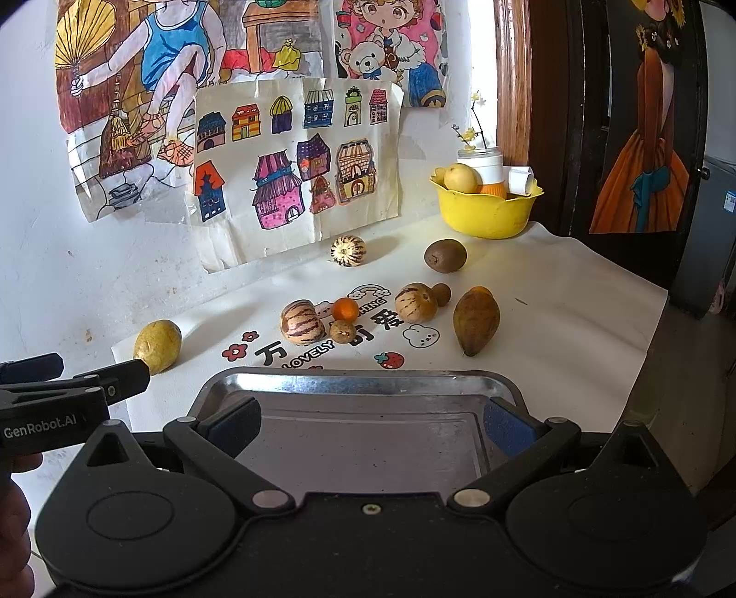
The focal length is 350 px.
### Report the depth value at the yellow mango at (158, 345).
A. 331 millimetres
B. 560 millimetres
A

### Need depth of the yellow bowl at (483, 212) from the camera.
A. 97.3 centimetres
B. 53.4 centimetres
B

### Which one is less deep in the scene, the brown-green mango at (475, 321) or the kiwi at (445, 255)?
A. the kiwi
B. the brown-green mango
B

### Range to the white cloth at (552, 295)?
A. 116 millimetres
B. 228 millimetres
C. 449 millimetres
C

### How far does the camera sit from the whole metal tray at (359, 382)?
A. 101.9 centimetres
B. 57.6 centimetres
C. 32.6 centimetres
C

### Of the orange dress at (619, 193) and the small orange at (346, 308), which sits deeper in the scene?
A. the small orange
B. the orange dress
B

